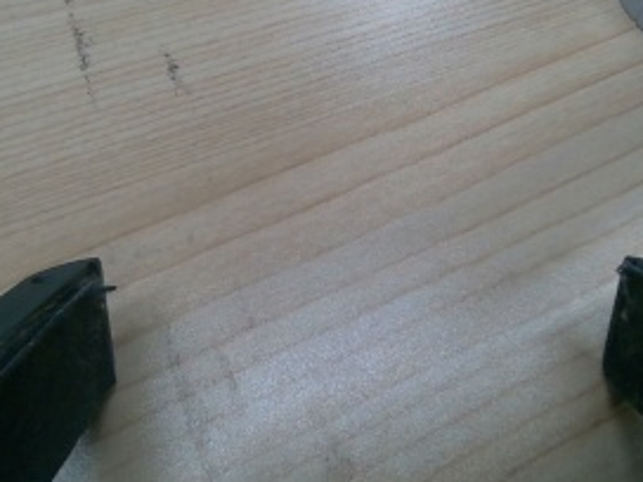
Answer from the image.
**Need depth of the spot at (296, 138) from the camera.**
Roughly 12.1 cm from the viewpoint.

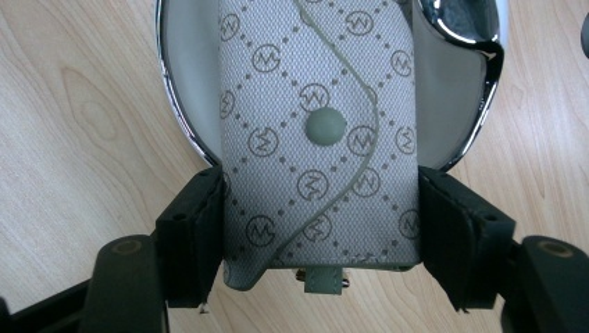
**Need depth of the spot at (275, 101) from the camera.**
Roughly 7.7 cm from the viewpoint.

